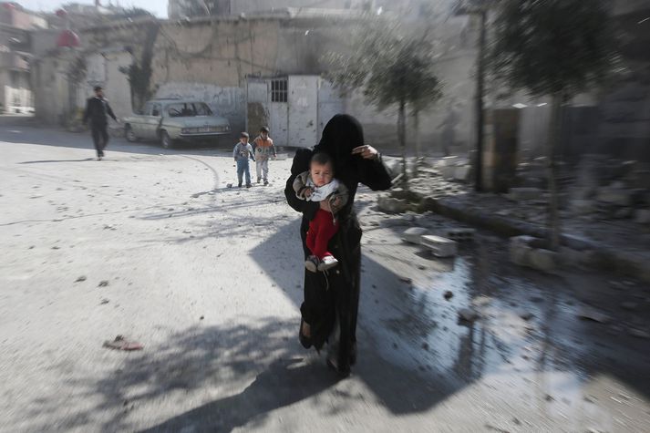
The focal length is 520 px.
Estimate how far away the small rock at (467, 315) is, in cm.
437.1
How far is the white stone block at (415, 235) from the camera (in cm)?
688.7
